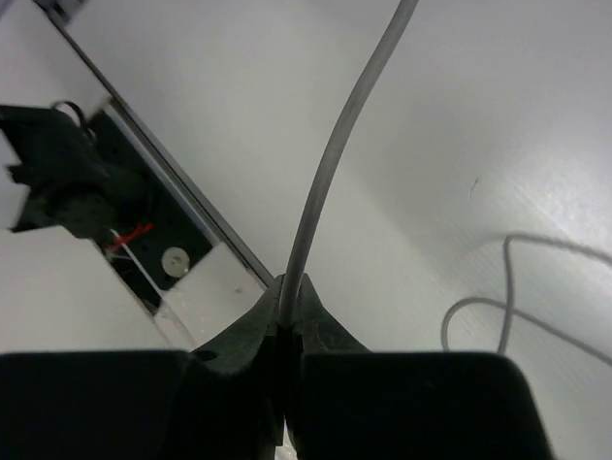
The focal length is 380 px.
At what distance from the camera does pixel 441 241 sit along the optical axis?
32.9 cm

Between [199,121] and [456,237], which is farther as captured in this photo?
[199,121]

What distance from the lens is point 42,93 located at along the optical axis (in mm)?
434

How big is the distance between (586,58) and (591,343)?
8.97 inches

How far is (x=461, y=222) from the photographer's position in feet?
1.069

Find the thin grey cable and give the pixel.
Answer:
(329, 161)

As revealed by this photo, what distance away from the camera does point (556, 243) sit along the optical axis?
308 mm

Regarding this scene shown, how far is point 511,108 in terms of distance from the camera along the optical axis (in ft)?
1.044

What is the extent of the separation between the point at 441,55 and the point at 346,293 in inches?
8.87

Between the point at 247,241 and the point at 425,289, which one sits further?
the point at 247,241

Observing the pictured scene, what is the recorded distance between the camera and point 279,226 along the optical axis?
0.364 meters

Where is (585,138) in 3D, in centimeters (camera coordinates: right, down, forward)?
(22.5, -7.4, 30.5)

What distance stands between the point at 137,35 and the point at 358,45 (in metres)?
0.240

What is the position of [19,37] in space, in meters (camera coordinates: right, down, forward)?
(-0.333, -0.224, 0.443)

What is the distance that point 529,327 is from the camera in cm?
31.1

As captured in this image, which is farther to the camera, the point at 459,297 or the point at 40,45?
the point at 40,45

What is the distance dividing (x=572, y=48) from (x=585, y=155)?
0.291 feet

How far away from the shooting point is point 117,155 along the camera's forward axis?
16.00 inches
